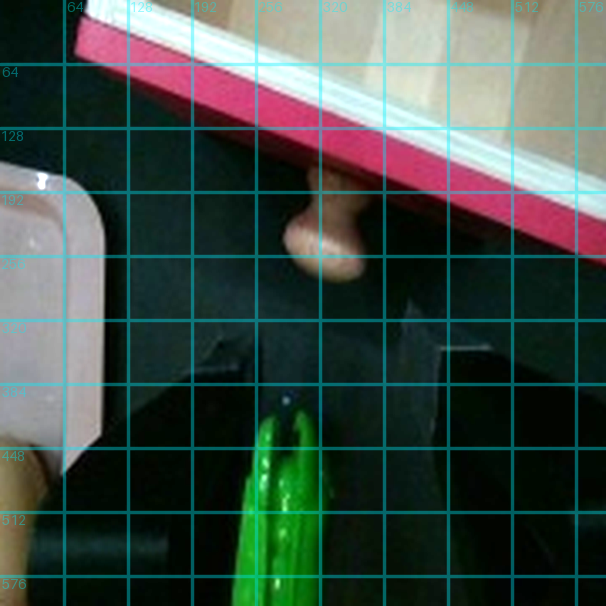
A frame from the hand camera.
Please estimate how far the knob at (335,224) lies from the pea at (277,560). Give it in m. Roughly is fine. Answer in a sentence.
The segment joining the knob at (335,224) and the pea at (277,560) has a length of 0.09 meters.
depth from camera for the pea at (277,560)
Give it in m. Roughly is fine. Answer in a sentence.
The camera is separated from the pea at (277,560) by 0.18 meters.
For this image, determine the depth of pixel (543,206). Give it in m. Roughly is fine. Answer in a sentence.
Pixel (543,206) appears at a camera distance of 0.12 meters.
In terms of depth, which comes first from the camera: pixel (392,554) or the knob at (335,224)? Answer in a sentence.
Between pixel (392,554) and the knob at (335,224), the one more in the foreground is the knob at (335,224).
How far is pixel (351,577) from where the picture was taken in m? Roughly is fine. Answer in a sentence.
Looking through the camera, pixel (351,577) is about 0.22 meters away.
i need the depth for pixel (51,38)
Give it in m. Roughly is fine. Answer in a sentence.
The depth at pixel (51,38) is 0.22 meters.
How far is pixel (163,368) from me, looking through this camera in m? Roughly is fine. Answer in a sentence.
The distance between the lens and pixel (163,368) is 0.22 meters.
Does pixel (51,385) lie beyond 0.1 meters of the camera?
Yes.
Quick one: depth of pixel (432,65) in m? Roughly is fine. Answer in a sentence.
In this image, the depth of pixel (432,65) is roughly 0.21 meters.
